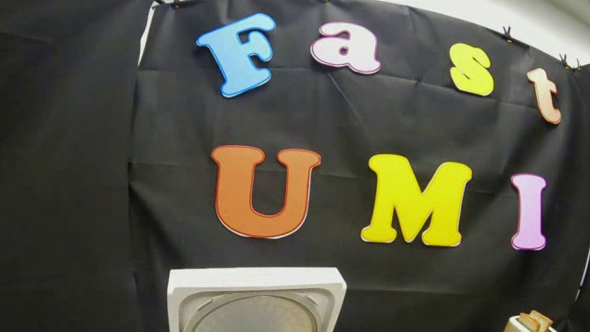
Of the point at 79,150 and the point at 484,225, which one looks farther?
the point at 484,225

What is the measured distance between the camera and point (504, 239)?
30.26 inches

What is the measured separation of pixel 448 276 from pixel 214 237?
28.74 inches

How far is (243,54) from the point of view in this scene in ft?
2.861

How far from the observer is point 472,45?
0.847 metres

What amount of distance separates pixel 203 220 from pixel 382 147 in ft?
1.871

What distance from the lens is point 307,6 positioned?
0.887 meters

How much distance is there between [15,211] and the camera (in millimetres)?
433

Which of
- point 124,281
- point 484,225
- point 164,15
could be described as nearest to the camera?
point 124,281

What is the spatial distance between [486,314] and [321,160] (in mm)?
798

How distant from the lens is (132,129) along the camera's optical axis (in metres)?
0.813

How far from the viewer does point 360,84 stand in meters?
0.853

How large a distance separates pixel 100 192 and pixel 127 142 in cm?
19.4

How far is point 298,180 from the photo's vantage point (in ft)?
2.740

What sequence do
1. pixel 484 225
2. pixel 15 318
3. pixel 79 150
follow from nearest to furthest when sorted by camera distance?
pixel 15 318 → pixel 79 150 → pixel 484 225

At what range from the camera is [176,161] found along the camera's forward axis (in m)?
0.822

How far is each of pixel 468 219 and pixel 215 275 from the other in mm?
809

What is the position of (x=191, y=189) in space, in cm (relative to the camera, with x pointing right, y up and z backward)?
(-29.6, -7.0, -81.7)

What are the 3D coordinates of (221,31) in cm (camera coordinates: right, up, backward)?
(-21.9, 52.2, -87.4)

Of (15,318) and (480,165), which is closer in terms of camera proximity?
(15,318)

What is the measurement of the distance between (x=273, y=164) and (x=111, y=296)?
25.56 inches

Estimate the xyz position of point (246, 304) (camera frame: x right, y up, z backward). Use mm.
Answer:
(-54, -180, -304)
